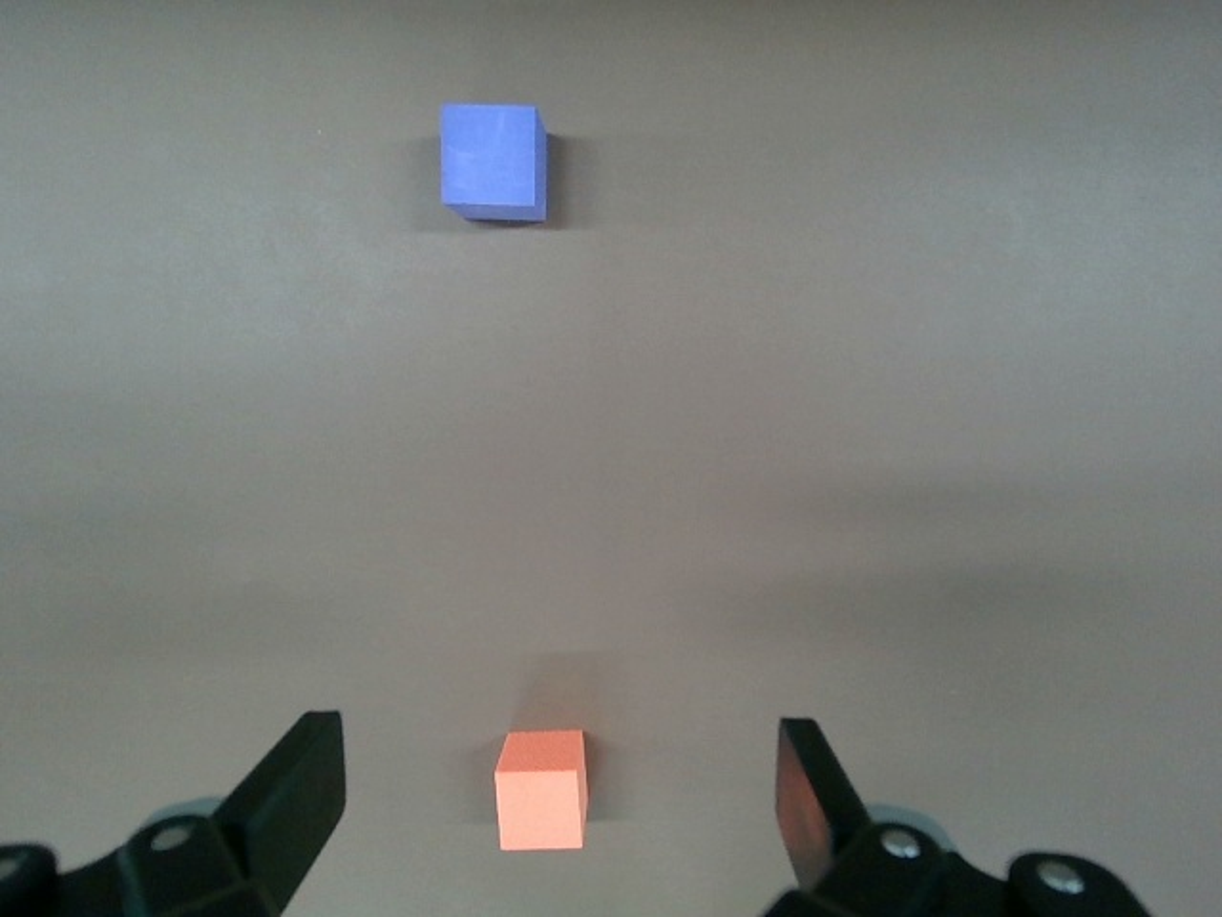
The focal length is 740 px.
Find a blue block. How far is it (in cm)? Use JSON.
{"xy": [493, 144], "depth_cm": 45.4}
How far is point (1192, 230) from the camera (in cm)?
51.5
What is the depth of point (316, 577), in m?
0.567
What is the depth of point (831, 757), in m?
0.127
